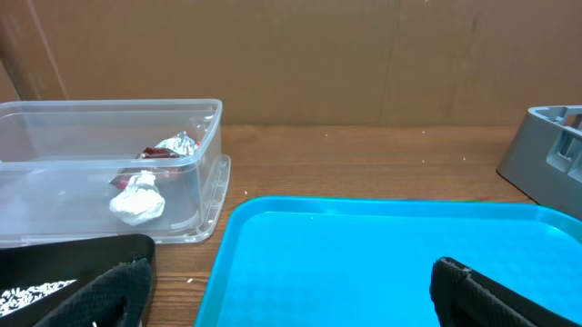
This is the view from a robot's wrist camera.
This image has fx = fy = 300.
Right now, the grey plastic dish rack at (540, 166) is 17.6in from the gripper tips.
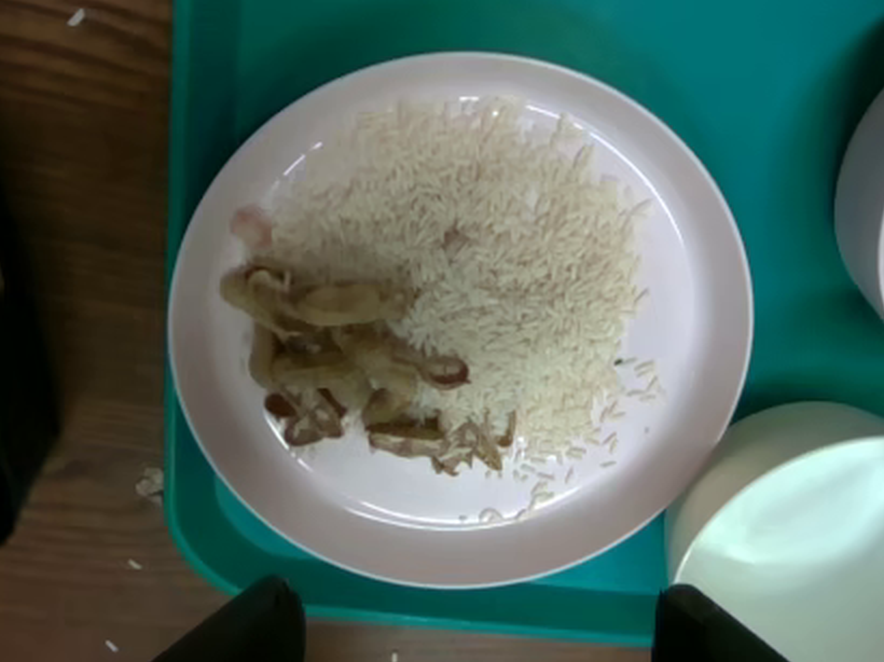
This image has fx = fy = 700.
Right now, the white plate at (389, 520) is 6.9in from the gripper tips.
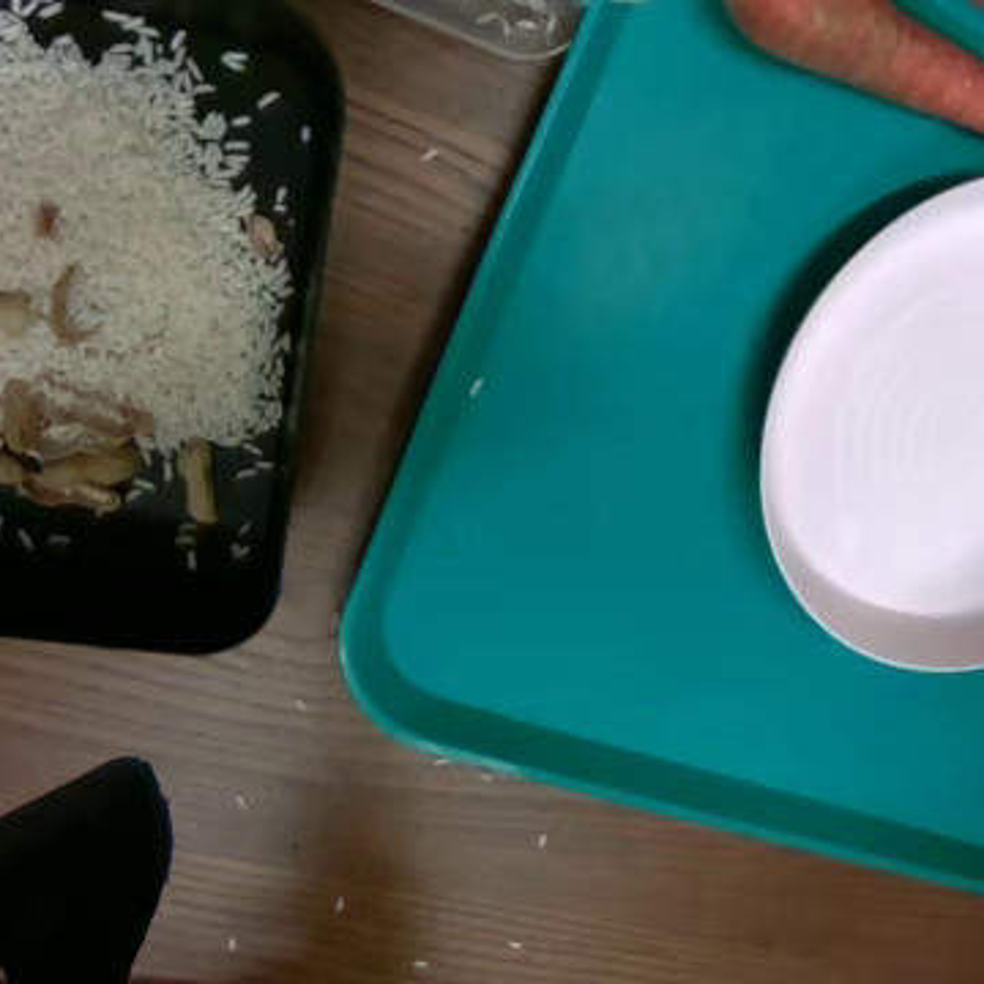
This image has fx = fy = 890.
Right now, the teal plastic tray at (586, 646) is 9.6in from the gripper tips.
